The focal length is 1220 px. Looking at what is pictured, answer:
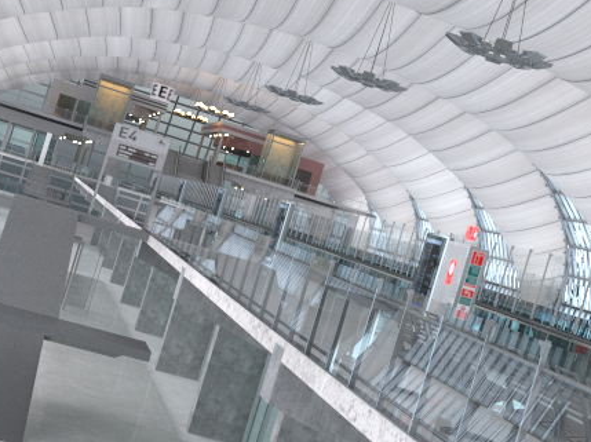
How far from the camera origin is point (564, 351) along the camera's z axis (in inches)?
287

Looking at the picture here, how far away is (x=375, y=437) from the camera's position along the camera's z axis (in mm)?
10232

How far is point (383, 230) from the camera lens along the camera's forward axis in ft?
112

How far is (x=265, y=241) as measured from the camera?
56.3 ft

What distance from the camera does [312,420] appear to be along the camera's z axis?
47.1ft

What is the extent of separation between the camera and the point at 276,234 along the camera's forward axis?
34.3 m

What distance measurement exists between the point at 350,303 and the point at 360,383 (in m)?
1.25

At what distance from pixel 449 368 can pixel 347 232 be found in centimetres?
2884

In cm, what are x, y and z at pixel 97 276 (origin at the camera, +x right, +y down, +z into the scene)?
(-845, 236, 5297)

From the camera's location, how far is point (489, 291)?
83.1 feet

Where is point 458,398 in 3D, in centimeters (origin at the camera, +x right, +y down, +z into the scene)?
(116, 127, 869)

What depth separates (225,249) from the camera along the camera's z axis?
20.2 meters

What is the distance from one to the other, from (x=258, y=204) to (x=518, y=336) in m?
46.1

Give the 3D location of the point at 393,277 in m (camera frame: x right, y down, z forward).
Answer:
(2.16, 1.25, 26.88)

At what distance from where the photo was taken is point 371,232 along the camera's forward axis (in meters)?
35.2

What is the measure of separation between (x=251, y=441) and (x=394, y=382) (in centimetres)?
2418

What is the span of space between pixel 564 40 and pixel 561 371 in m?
45.0

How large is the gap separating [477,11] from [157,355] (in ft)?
63.9
